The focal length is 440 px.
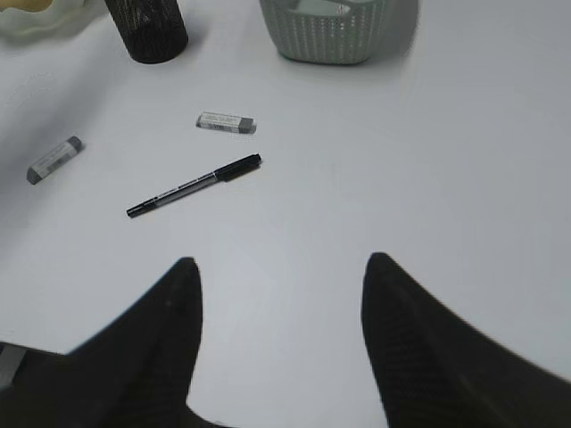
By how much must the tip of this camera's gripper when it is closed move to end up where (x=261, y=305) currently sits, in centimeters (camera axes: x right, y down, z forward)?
(-1.9, 6.1, 23.0)

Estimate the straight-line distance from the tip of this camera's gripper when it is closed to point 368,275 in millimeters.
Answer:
25

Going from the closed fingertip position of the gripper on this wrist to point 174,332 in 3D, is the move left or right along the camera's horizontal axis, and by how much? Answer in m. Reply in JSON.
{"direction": "left", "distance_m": 0.023}

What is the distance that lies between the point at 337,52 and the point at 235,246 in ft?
0.815

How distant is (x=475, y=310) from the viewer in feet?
1.092

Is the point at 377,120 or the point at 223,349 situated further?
the point at 377,120

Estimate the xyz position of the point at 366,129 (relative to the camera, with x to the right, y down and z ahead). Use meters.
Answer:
(0.080, -0.069, 0.445)

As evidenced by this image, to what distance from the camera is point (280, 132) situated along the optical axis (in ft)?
1.494

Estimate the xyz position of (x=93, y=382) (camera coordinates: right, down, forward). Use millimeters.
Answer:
(-29, 28, 66)

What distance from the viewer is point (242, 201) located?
41.0 centimetres

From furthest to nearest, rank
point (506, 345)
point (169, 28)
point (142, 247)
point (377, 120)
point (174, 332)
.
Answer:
1. point (169, 28)
2. point (377, 120)
3. point (142, 247)
4. point (506, 345)
5. point (174, 332)

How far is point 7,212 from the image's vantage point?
1.407ft

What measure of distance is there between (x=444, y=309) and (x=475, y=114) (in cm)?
40.0

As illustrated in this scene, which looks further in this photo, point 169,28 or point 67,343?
point 169,28

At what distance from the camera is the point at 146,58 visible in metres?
0.534

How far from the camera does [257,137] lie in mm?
454

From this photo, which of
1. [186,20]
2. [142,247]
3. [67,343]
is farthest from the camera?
[186,20]

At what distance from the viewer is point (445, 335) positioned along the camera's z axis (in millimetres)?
80

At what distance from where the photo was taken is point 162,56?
1.751ft

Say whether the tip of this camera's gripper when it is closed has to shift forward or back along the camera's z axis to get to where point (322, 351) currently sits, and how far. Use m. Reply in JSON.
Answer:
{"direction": "forward", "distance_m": 0.206}

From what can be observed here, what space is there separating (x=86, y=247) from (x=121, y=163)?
97mm

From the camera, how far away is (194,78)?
0.516 m

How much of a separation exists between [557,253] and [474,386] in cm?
34.5

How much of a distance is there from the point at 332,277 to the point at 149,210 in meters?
0.184

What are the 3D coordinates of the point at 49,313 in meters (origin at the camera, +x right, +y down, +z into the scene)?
(-0.197, 0.096, 0.365)

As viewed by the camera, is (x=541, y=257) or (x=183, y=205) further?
(x=183, y=205)

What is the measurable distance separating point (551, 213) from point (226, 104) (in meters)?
0.334
